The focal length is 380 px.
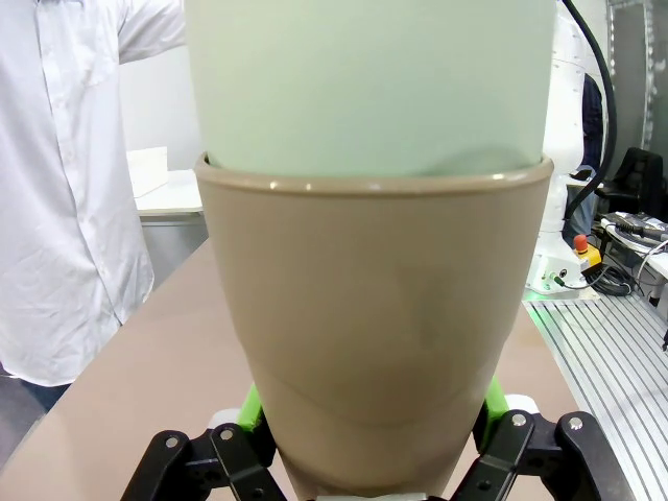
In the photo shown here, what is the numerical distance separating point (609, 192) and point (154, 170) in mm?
2934

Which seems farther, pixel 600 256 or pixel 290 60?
pixel 600 256

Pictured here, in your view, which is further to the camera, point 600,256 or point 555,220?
point 600,256

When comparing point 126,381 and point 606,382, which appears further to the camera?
point 606,382

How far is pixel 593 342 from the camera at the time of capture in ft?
2.064

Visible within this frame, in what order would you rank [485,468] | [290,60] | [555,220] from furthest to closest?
[555,220] → [485,468] → [290,60]

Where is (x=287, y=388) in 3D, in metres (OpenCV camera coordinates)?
(-0.010, 0.029, 0.079)

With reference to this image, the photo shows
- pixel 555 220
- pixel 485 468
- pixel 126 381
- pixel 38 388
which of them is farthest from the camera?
pixel 555 220

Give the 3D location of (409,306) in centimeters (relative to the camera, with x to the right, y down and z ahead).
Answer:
(1.3, 0.8, 6.3)

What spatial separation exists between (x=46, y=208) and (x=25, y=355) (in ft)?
0.821

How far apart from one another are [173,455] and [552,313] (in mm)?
847

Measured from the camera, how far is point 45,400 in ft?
1.640

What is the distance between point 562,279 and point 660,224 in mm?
502

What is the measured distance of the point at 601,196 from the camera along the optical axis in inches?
92.24

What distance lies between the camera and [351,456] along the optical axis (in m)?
0.085

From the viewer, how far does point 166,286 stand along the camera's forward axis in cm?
61.6

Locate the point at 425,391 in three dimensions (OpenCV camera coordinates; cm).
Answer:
(1.9, 2.8, 7.4)

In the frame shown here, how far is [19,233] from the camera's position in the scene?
0.436m

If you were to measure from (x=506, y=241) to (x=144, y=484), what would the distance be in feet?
0.311

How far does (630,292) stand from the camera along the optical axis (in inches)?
31.40

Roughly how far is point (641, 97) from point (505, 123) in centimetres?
423.7

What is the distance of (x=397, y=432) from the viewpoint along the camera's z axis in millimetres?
80

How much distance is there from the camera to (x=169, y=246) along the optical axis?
2247mm
